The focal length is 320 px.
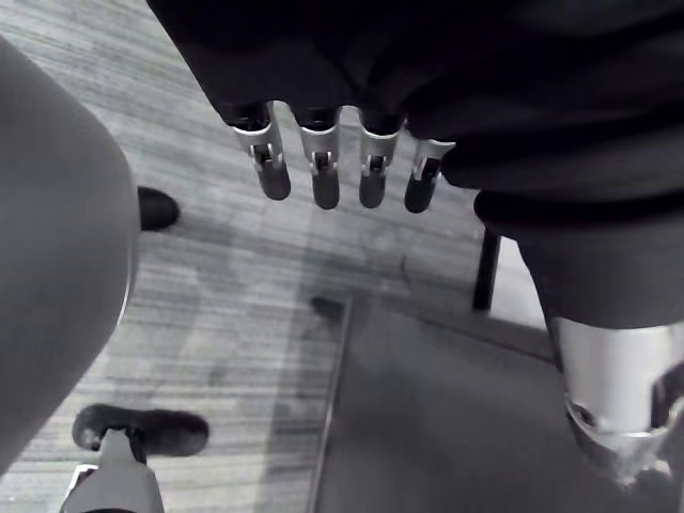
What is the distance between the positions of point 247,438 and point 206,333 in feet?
0.748

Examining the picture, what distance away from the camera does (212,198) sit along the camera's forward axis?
600 millimetres

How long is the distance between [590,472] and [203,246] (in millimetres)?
598

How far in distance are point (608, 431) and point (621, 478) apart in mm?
24

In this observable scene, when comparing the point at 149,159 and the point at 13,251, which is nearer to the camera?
the point at 13,251

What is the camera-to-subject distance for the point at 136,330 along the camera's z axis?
21.84 inches

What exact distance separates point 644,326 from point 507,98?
0.232 feet

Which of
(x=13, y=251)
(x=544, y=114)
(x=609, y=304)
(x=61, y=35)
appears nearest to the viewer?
(x=544, y=114)

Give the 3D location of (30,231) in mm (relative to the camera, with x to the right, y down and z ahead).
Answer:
(-148, -16, 148)

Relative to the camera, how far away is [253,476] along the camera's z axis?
64.5cm

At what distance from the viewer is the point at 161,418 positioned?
0.572 meters

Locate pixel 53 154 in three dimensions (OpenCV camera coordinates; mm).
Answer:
(-151, -57, 163)

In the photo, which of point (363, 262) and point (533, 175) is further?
point (363, 262)

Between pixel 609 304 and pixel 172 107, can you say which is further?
pixel 172 107

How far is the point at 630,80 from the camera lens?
0.047m

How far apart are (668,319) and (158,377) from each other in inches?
26.08

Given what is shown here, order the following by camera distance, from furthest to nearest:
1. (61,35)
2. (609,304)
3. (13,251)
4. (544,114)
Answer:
(61,35) > (13,251) > (609,304) > (544,114)

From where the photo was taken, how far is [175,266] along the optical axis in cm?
57.4

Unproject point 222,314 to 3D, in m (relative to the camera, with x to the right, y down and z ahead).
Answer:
(-0.238, 0.090, 0.602)

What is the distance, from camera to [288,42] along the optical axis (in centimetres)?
6.8

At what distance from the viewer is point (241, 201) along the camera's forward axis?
0.619 m

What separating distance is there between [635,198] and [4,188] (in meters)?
0.219

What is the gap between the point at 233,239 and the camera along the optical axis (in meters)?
0.612
